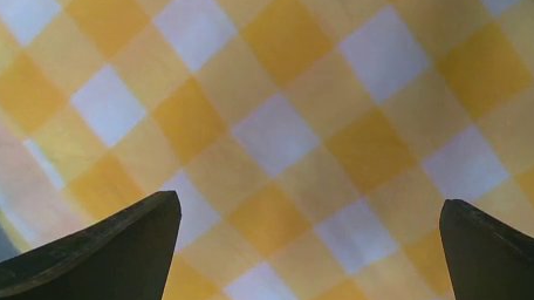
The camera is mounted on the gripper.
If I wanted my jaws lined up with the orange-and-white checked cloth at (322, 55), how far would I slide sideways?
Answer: 0.005 m right
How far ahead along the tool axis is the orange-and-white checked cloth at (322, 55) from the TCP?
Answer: about 0.058 m
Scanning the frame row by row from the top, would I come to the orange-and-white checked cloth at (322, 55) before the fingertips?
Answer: yes
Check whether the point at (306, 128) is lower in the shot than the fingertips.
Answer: no
